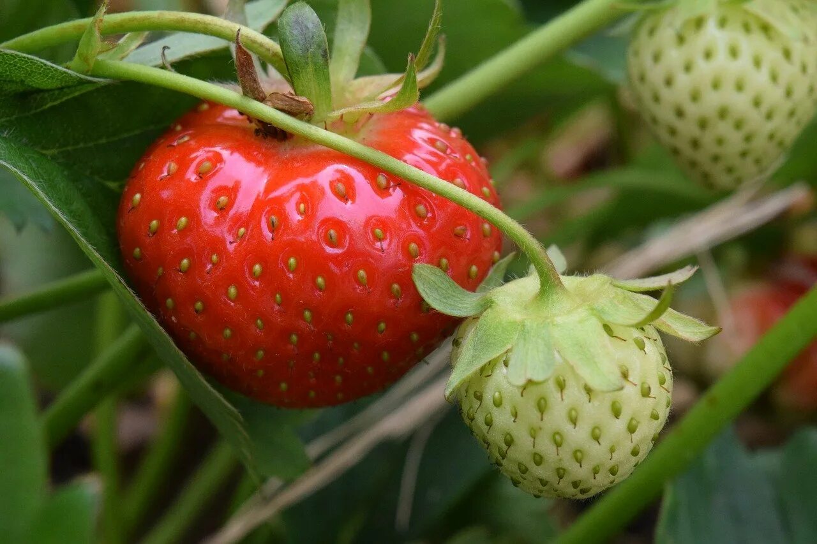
Operator: Find the distance between the ripe red strawberry near 301,250 and the camera. Give it in centimetres.
Robot: Approximately 13.0 centimetres.
Operator: Give me the depth of the strawberry stem near 346,148. Give it in centimetres.
Robot: Around 12.9 centimetres.
Operator: I want to know how far the pale green unripe strawberry near 563,373 is from the camera. Give it in centimetres.
Robot: About 12.6 centimetres from the camera.
